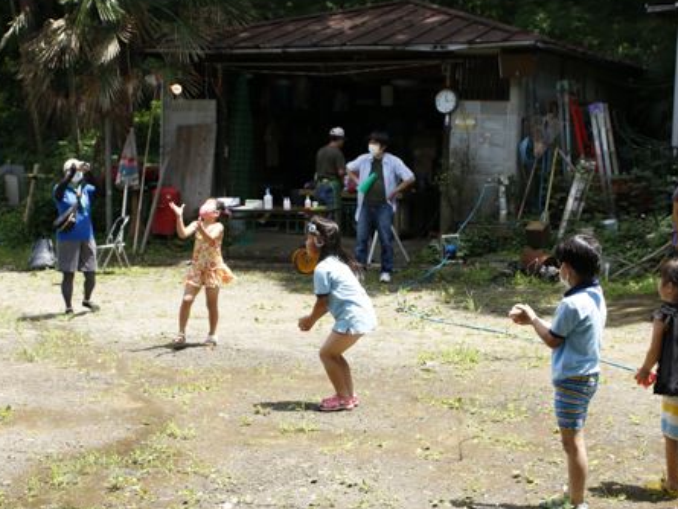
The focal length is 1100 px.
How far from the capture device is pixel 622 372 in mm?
9178

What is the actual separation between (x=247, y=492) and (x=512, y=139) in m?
10.9

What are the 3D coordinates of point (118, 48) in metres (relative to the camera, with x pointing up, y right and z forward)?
(2.97, -3.17, 15.78)

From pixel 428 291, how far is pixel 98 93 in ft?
19.3

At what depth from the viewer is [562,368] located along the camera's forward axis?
220 inches

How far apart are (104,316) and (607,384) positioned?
5490 mm

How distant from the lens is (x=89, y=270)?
1172 cm

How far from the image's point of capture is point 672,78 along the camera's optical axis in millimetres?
19491

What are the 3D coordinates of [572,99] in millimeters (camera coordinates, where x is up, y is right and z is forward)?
(2439, 3675, 17486)

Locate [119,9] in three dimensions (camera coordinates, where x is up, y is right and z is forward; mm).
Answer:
(3500, -3140, 15723)

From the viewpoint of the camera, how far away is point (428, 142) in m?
19.6

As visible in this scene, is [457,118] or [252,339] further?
[457,118]

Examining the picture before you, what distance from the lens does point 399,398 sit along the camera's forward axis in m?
8.25

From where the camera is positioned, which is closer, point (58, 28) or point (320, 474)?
point (320, 474)

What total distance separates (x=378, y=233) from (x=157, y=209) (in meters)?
4.41

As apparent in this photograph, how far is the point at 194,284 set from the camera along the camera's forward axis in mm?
9715

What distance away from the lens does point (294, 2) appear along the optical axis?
25796mm

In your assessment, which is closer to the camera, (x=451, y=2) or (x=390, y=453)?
(x=390, y=453)

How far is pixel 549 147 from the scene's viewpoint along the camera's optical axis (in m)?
16.7

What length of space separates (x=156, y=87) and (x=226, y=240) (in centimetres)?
261

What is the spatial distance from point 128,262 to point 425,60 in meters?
5.34

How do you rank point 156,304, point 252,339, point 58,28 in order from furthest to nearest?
point 58,28
point 156,304
point 252,339

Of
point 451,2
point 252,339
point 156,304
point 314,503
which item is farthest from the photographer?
point 451,2
